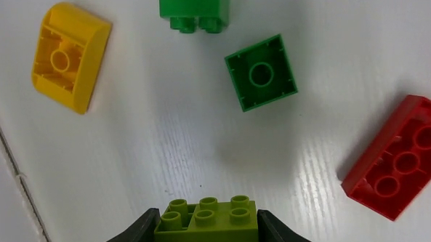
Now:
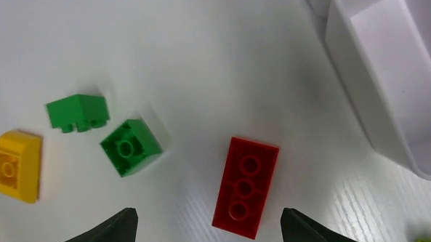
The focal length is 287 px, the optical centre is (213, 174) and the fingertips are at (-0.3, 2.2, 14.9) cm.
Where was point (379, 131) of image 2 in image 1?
out of view
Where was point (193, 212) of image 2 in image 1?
[306, 171]
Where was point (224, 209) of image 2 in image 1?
[371, 182]
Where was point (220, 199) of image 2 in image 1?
[371, 170]
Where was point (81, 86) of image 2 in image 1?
out of view
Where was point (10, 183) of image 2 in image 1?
[62, 81]
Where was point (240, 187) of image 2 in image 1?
[401, 161]
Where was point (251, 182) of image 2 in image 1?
[419, 157]
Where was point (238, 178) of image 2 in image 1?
[405, 150]
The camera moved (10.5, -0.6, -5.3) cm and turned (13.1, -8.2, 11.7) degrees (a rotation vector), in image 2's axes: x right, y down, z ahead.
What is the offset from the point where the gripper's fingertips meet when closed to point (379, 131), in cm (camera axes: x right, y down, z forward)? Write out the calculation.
Match in image 1: out of view, so can't triangulate
Depth by eye: about 14.9 cm
Right of the camera = (x - centre x) * depth / focal length = (379 - 213) * 14.9 / 287 = 8.6 cm
Down from the camera = (y - centre y) * depth / focal length = (131 - 174) * 14.9 / 287 = -2.2 cm
Offset = (right, down, depth) - fingertips = (8.6, -2.2, 14.9) - (-0.3, 2.2, 14.9) = (8.9, -4.4, 0.0) cm
Would the fingertips close on that exact spot? no
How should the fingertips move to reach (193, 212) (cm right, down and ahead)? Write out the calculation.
Match in image 1: (306, 171)
Lens distortion: small
Corrected for the turn = (306, 171) rotated by (-13.1, 8.2, -11.7) degrees = (360, 214)
Shift in x = 360 - 193 = 167 px
Pixels from centre = 360 - 213 = 147 px
Depth = (focal length * move right - pixels from centre * move ahead) / shift = (287 * 10.5 - 147 * (-5.3)) / 167 = (3013.5 - (-779.1)) / 167 = 3792.6 / 167 = 22.7 cm
Right of the camera = (x - centre x) * depth / focal length = (193 - 213) * 22.7 / 287 = -1.6 cm
Down from the camera = (y - centre y) * depth / focal length = (212 - 174) * 22.7 / 287 = 3.0 cm
Offset = (right, down, depth) - fingertips = (-1.6, 3.0, 22.7) - (-0.3, 2.2, 14.9) = (-1.3, 0.8, 7.8) cm
Would the fingertips close on that exact spot? no
